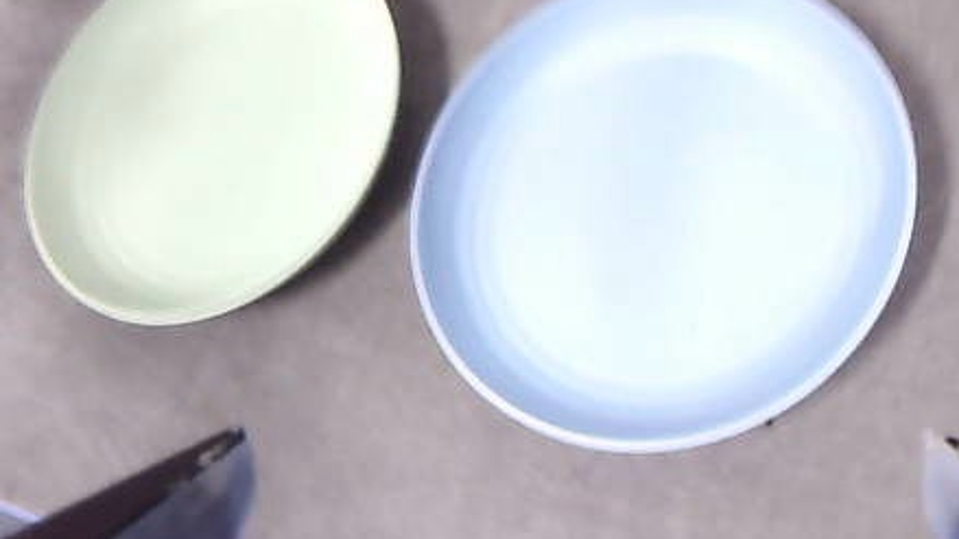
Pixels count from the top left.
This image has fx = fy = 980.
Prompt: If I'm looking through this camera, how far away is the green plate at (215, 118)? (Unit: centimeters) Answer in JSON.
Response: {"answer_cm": 48.4}

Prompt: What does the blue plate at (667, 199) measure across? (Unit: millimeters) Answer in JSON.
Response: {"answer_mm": 203}

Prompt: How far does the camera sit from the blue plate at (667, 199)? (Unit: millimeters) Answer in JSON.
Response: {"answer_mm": 400}

